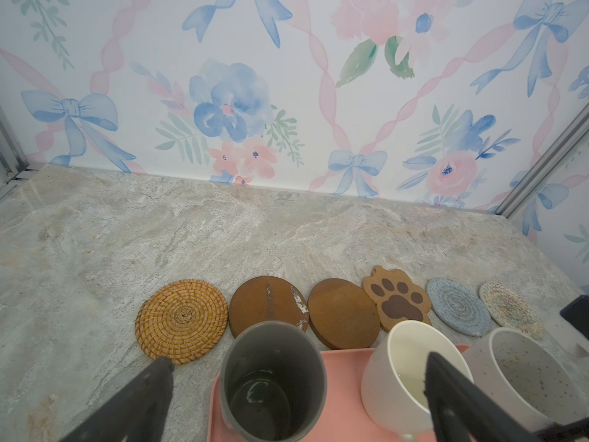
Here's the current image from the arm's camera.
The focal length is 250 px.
Has the worktop at (214, 229) got more than 19 cm of space between it and the camera? Write 1 for yes and 0 for no. Answer: 1
Where along the depth axis is the surface at (445, 206), counting from the camera? Answer: 72.2 cm
Tell me if the surface at (258, 137) is farther away than the grey mug at (271, 382). Write 1 for yes and 0 for no. Answer: 1
I want to know how far the worktop at (214, 229) is from the grey mug at (271, 382). Answer: 25.3 cm
distance the surface at (445, 206) and the surface at (470, 304) Answer: 36.4 cm
Checking: how far is the surface at (76, 199) from the surface at (258, 137)? Answer: 33.8 cm
So how far away from us is the surface at (519, 340) in this picture? Answer: 28.8 cm
